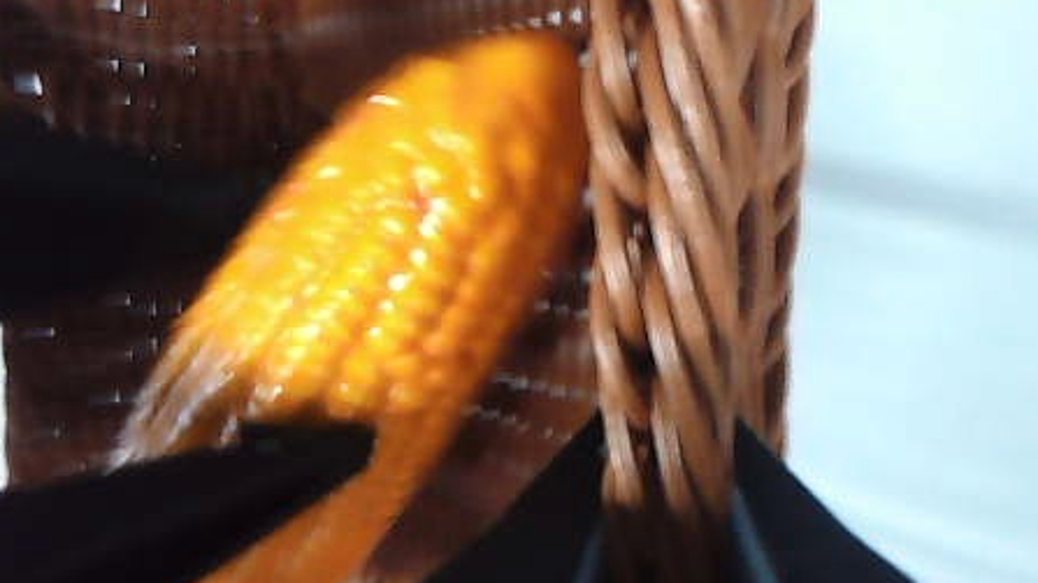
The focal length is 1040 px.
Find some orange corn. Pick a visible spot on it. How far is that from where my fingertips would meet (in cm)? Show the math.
Where the fingertips would meet: pixel (672, 482), depth: about 12.3 cm
Orange corn: pixel (370, 298), depth: about 14.9 cm
Forward = object depth - fingertip depth = 14.9 - 12.3 = 2.6 cm
Right of the fingertips: about -4.3 cm
Down from the fingertips: about -2.0 cm
Total distance = sqrt(forward^2 + right^2 + down^2) = sqrt(2.6^2 + (-4.3)^2 + (-2.0)^2) = 5.4 cm
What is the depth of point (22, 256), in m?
0.176
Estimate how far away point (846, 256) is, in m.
0.295
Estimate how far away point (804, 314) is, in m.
0.302
